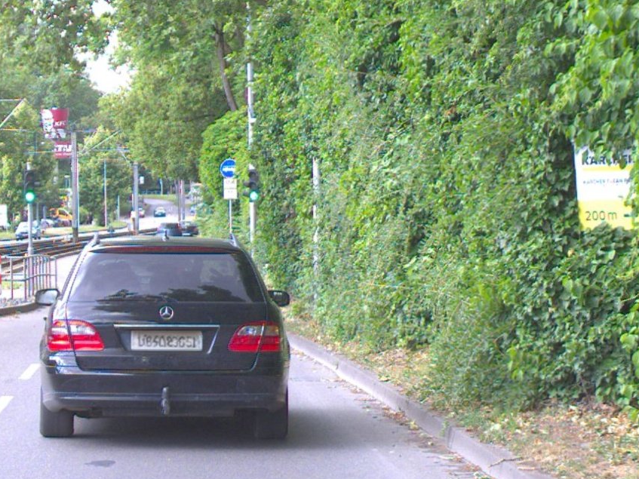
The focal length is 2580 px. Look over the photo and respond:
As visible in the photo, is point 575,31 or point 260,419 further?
point 260,419

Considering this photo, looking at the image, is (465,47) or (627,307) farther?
(465,47)

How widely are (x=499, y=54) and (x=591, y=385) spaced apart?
244cm

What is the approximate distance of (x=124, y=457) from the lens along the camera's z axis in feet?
57.5

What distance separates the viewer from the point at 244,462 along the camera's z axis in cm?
1724

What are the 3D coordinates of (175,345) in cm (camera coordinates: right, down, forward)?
(-96, 70, 1725)

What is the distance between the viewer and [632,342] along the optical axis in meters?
17.0

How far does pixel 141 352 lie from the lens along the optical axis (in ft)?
56.6

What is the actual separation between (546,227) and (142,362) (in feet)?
9.61

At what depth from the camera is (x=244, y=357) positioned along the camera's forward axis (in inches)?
681

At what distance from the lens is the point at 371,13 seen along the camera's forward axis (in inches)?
1029

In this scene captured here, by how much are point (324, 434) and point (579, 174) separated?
11.7 feet

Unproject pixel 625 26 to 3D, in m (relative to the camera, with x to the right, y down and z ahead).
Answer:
(1.65, -1.15, 14.10)

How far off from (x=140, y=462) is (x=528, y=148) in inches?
137

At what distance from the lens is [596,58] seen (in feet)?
52.4

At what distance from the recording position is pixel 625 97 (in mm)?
14500

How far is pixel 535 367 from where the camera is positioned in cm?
1810

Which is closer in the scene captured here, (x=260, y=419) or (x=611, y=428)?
(x=611, y=428)

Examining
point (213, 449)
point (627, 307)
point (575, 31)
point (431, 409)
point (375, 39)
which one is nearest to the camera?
point (575, 31)

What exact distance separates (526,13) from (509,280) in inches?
113

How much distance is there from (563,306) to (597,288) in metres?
0.36

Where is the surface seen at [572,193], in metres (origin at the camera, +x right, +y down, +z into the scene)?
(1.71, -0.31, 17.63)

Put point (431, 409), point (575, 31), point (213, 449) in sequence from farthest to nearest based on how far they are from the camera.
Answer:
point (431, 409), point (213, 449), point (575, 31)
